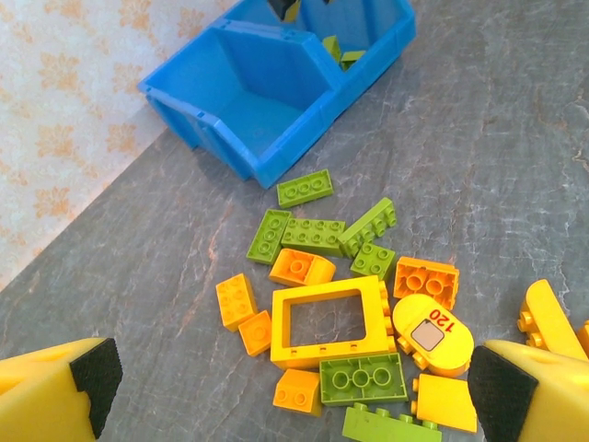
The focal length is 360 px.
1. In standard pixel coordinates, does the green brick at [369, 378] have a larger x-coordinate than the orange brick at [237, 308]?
Yes
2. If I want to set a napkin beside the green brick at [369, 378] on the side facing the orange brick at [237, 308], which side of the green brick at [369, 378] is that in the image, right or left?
Left
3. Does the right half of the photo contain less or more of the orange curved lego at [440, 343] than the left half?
More
